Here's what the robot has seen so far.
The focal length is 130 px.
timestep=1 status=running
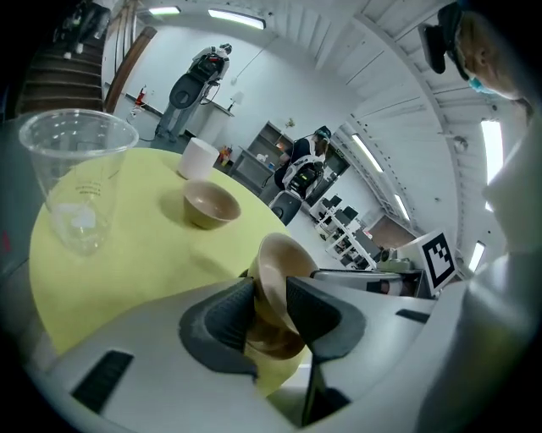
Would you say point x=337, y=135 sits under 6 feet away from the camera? No.
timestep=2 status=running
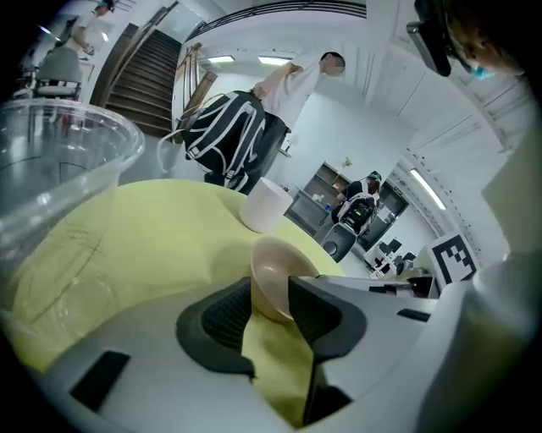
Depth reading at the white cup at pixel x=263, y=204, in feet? 0.7
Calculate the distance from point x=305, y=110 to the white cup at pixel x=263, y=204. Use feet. 8.6
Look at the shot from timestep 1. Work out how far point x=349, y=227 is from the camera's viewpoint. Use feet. 9.7
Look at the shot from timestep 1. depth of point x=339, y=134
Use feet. 9.9
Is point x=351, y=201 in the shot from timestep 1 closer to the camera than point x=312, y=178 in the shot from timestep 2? No.
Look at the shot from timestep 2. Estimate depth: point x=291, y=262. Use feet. 0.6
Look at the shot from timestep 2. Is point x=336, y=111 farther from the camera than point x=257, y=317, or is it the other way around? point x=336, y=111
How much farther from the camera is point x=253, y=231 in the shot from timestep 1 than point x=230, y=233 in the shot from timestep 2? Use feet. 0.4
